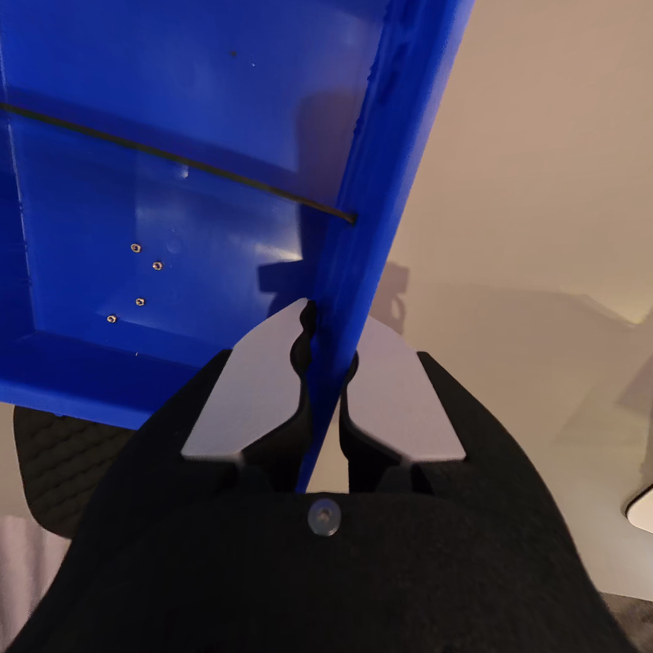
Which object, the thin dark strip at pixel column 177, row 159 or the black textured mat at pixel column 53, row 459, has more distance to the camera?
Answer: The black textured mat.
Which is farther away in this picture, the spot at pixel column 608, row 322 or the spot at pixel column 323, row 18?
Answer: The spot at pixel column 608, row 322.
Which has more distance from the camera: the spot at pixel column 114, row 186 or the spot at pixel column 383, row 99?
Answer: The spot at pixel column 114, row 186.
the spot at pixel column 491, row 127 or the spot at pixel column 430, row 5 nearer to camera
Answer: The spot at pixel column 430, row 5.
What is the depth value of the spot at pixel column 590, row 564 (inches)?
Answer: Approximately 13.2 inches.
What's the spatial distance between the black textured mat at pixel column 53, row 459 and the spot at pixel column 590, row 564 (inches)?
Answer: Approximately 23.0 inches.
